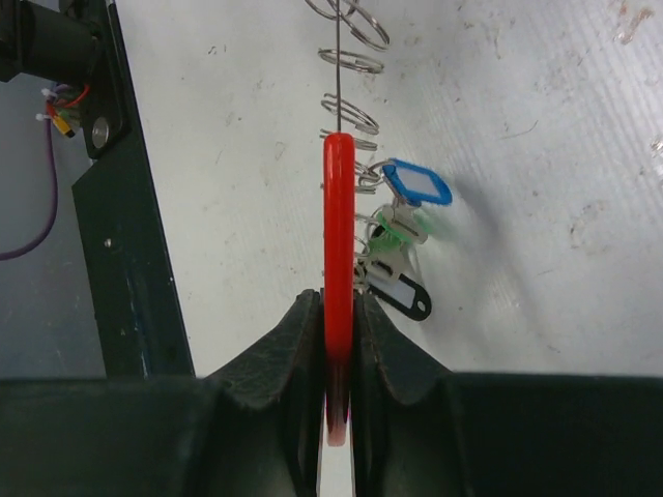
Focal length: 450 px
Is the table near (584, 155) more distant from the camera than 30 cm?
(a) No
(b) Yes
(a)
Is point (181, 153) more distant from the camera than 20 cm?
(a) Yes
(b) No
(a)
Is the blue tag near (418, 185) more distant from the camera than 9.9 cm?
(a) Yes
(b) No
(a)
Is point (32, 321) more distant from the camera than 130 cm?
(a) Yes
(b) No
(b)
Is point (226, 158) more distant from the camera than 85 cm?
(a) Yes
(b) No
(b)
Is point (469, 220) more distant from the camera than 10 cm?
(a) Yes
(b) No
(a)
